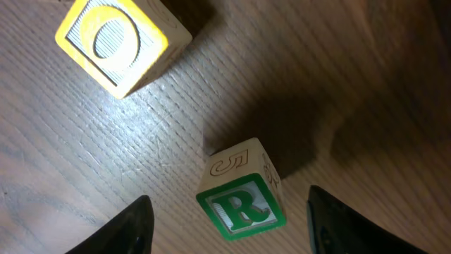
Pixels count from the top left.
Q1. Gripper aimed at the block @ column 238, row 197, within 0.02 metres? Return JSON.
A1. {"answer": true}

